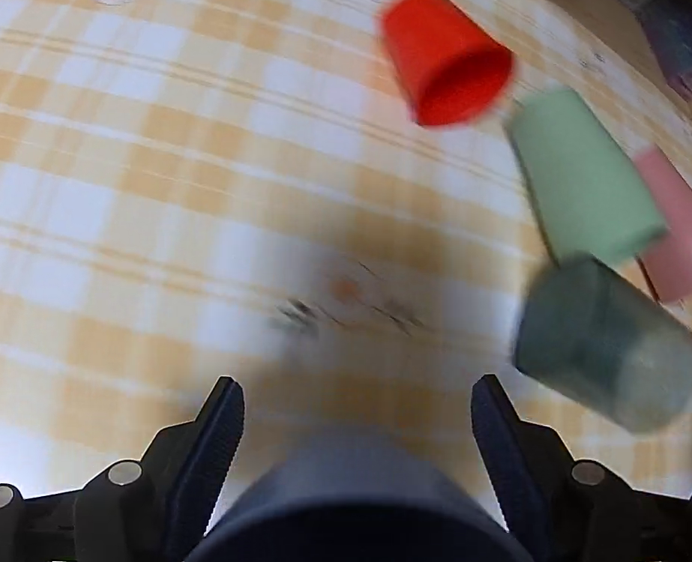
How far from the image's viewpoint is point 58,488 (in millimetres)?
134

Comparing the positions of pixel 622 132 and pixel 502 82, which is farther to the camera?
pixel 622 132

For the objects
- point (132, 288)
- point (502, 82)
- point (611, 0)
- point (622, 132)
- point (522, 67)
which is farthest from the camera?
point (611, 0)

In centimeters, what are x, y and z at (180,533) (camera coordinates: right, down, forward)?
(-2.9, 4.4, 6.8)

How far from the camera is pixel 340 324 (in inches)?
7.77

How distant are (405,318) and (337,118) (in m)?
0.109

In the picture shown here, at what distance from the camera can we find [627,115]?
1.236 feet

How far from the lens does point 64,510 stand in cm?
6.7

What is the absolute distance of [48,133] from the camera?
0.557ft

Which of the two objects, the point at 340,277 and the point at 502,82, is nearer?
the point at 340,277

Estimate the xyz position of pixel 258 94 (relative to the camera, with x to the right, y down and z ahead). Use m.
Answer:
(-0.045, -0.094, 0.217)

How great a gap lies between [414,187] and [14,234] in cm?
19.3

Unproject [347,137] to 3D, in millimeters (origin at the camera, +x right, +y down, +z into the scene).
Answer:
(1, -74, 229)

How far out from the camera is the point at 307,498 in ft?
0.233

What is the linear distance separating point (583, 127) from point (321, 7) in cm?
17.7

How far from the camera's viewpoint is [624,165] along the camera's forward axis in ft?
0.714

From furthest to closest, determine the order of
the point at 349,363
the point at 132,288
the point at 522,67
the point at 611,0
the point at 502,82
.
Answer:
the point at 611,0 → the point at 522,67 → the point at 502,82 → the point at 349,363 → the point at 132,288

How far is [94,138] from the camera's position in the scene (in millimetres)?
178

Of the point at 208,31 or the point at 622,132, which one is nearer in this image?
the point at 208,31

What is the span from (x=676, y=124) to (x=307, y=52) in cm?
48.2

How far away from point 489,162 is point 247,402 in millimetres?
196

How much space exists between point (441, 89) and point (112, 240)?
0.200m

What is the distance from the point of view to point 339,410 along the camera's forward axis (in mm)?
186
